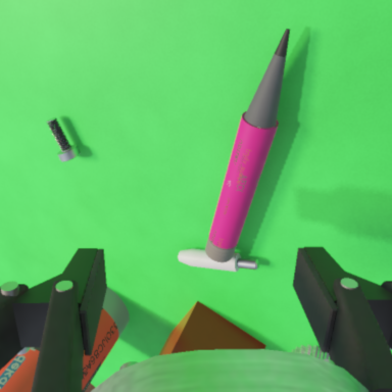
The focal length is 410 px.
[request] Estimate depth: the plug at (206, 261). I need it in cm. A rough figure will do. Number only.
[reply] 22
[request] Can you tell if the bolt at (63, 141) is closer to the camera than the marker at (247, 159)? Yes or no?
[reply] no
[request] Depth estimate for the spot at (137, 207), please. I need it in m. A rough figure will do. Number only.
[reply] 0.23
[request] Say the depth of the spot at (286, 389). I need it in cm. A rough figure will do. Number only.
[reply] 6
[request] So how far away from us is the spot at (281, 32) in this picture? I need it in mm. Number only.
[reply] 147
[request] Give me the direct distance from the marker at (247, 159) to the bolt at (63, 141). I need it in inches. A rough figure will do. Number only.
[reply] 4
